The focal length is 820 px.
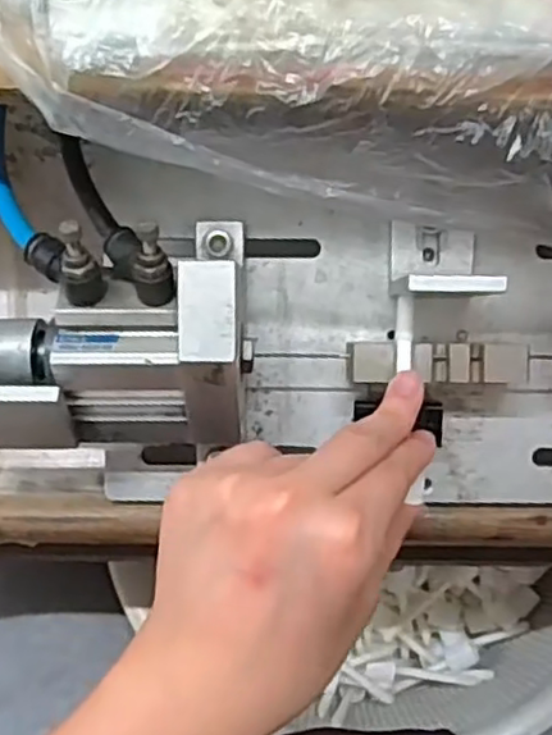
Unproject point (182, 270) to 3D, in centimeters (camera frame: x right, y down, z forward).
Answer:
(-3.3, -3.4, 28.8)

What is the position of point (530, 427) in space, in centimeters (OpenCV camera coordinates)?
(11.2, 2.6, 36.0)

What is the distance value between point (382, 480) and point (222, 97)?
0.439 feet

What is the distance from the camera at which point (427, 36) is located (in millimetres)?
248

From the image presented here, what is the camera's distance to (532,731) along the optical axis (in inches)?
20.11

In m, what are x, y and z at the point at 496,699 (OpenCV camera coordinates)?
(0.146, 0.220, 0.548)

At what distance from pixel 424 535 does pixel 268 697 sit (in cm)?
13.4

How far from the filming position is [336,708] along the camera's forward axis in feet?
1.822

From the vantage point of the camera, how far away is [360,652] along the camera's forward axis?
57.9 centimetres

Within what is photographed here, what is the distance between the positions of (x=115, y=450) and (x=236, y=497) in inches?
4.85

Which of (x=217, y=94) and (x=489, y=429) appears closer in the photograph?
(x=217, y=94)

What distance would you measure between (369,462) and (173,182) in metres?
0.155

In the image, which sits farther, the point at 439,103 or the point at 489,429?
the point at 489,429

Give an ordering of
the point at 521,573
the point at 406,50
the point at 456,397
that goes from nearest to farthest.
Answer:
the point at 406,50
the point at 456,397
the point at 521,573

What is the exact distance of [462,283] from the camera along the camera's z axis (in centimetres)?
29.7

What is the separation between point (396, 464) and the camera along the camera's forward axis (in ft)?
0.944

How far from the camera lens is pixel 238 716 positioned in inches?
9.94

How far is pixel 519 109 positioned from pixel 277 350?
14.9 centimetres

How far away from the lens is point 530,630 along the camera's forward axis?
1.966 ft

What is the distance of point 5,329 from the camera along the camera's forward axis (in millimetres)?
320

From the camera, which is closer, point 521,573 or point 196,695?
point 196,695

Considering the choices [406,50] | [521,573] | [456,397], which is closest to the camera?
[406,50]

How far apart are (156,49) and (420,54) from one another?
0.081 m
